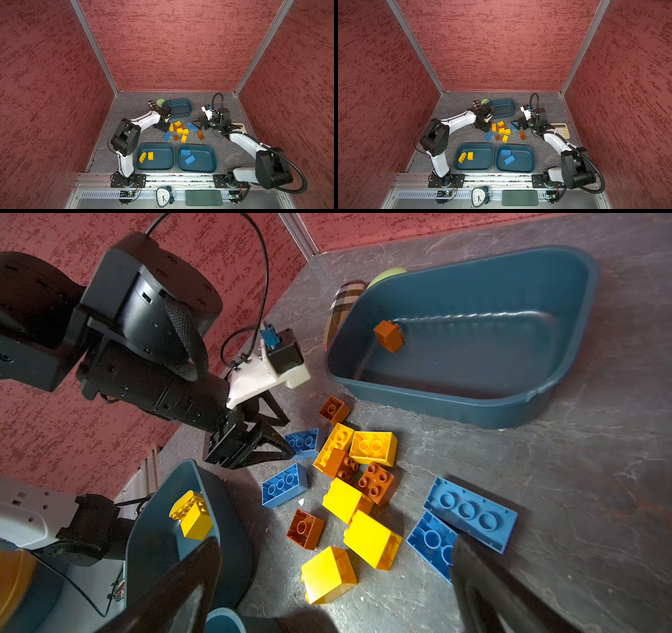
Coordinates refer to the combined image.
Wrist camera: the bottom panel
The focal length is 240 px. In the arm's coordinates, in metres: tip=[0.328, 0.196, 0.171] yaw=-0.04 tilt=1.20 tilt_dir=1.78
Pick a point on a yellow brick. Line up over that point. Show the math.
Yellow brick: pixel (329, 574)
Where the gripper would land: (427, 582)
Error right in the image ≈ -0.078 m
Error up in the image ≈ 0.008 m
Image right, in the arm's axes = (cos(yaw), sin(yaw)) = (cos(-0.04), sin(-0.04)) = (0.999, -0.040)
Image up, in the arm's axes = (-sin(yaw), cos(yaw)) = (0.040, 0.999)
Move = error right × image right + error up × image up = -0.078 × (0.999, -0.040) + 0.008 × (0.040, 0.999) = (-0.078, 0.011) m
Target = tip + move = (0.328, 0.196) + (-0.078, 0.011) = (0.250, 0.207) m
Distance to move = √((-0.078)² + 0.011²) = 0.079 m
Lined up to begin with (within 0.02 m)? 0.079 ≥ 0.02, so no
